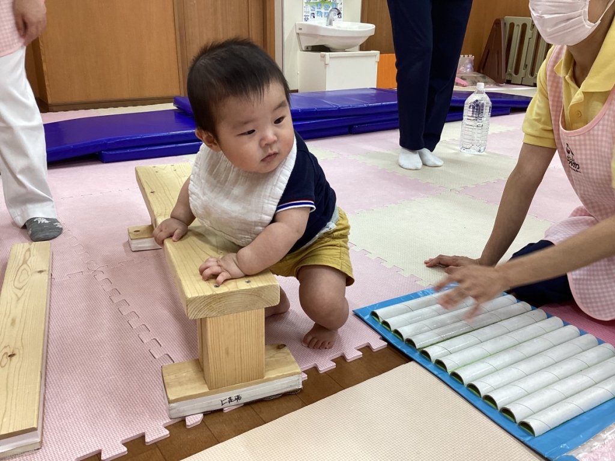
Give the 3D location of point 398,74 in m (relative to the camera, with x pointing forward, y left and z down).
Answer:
(2.37, -0.42, -0.73)

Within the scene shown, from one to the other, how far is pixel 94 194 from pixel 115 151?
1.66ft

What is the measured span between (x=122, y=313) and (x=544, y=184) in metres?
1.86

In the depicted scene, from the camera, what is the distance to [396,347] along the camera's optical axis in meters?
1.12

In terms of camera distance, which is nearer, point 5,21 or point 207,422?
point 207,422

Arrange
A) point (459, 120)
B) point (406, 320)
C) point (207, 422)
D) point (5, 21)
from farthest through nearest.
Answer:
point (459, 120) → point (5, 21) → point (406, 320) → point (207, 422)

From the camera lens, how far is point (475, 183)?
89.8 inches

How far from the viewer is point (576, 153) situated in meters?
1.11

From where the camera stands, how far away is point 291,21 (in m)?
4.39

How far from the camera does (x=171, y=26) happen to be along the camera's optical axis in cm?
401

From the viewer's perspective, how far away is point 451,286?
4.41 ft

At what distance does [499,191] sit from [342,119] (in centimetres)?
122

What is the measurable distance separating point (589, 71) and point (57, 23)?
3.64 metres

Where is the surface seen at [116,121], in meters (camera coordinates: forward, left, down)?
(2.82, 1.06, -0.60)

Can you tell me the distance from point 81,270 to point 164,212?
15.8 inches

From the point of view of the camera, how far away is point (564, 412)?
89 centimetres

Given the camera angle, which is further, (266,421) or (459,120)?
(459,120)

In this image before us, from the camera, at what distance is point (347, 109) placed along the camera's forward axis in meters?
3.07

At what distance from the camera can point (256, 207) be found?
96cm

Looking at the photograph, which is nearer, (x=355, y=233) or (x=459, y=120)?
(x=355, y=233)

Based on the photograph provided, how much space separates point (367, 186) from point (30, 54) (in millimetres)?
3067

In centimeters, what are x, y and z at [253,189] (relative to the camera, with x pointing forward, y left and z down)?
(98, 10, -8)

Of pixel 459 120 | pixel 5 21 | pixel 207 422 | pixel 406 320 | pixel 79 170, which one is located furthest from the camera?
pixel 459 120
